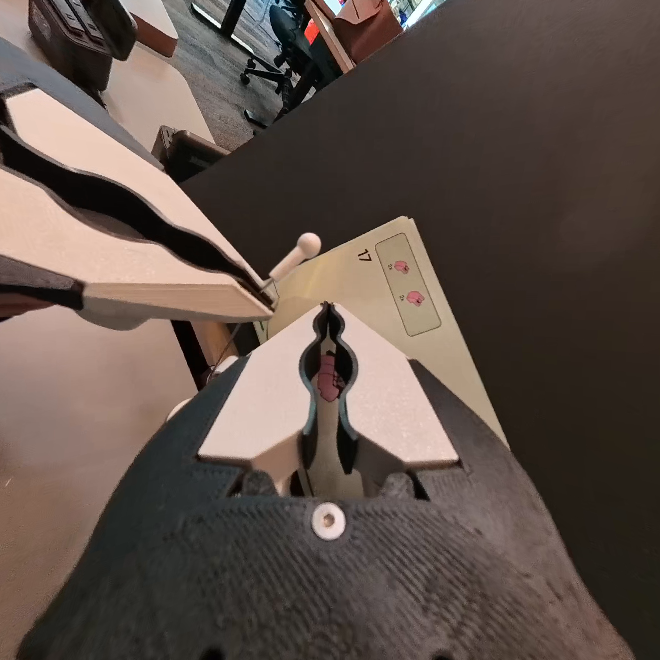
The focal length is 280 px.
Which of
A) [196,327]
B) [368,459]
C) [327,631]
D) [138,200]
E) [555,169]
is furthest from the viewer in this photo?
[196,327]

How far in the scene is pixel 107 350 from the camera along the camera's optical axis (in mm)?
243

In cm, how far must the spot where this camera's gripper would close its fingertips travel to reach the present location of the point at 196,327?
21.5

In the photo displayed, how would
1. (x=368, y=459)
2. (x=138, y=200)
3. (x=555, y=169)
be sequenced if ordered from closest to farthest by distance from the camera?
(x=368, y=459) → (x=138, y=200) → (x=555, y=169)

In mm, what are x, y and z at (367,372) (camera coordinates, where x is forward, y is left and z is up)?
(89, -12, -14)

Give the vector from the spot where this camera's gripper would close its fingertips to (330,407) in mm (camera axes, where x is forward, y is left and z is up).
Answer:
(-13, 0, -54)

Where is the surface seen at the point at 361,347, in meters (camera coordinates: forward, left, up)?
(0.100, -0.011, -0.006)

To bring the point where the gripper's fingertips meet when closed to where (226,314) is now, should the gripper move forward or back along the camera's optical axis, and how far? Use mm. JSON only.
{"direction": "back", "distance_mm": 43}

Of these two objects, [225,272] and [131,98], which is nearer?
[225,272]

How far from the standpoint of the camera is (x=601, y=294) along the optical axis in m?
0.113

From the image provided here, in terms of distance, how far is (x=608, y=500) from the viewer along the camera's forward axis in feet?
0.366

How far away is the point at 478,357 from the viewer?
0.125m

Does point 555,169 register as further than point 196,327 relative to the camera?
No

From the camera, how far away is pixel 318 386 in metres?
0.143

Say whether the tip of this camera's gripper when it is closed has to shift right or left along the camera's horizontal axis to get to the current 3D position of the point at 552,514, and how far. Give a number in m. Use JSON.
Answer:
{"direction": "right", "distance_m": 0.094}

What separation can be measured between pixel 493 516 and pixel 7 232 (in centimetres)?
13.0

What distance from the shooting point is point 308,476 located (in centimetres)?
14.0

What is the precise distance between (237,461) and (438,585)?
44 mm

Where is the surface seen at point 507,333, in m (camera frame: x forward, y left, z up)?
(0.123, -0.078, -0.002)

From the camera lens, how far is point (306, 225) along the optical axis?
0.154 metres

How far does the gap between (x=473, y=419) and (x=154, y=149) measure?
44.9 cm

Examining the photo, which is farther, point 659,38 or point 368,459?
point 659,38

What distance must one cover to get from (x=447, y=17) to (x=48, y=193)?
189 millimetres

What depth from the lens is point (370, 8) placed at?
1.444 m

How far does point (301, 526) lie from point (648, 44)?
206mm

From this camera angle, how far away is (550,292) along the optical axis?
11.8 centimetres
